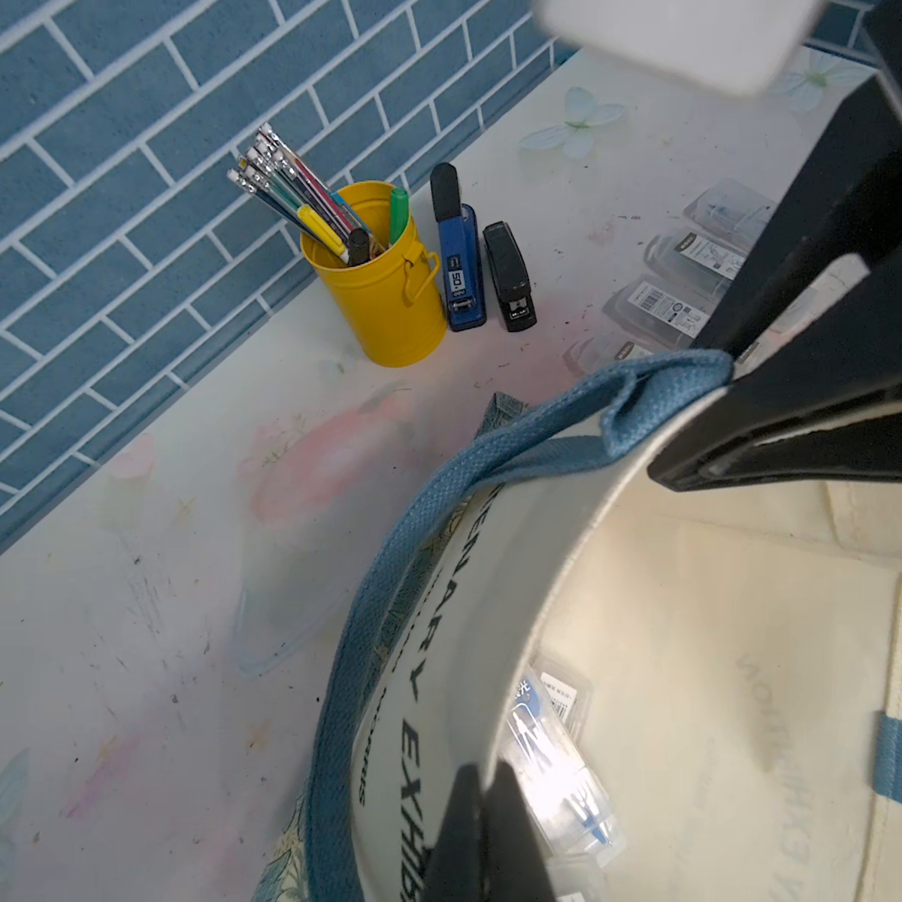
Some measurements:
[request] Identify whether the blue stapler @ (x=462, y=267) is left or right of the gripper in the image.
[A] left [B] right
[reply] [A] left
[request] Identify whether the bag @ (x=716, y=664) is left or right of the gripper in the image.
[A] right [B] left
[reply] [A] right
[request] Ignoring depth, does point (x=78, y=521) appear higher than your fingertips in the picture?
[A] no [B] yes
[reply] [B] yes
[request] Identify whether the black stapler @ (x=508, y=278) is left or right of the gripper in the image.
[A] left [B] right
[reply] [B] right
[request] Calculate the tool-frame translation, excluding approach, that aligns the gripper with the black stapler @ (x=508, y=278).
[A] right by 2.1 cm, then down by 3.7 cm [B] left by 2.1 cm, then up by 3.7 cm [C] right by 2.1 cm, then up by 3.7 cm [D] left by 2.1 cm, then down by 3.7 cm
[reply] [C] right by 2.1 cm, then up by 3.7 cm
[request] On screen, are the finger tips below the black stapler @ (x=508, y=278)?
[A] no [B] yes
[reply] [B] yes
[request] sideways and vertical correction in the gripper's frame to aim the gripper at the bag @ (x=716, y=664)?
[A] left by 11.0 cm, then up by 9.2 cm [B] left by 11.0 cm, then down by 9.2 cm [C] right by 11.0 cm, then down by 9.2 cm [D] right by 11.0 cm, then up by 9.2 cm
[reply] [C] right by 11.0 cm, then down by 9.2 cm
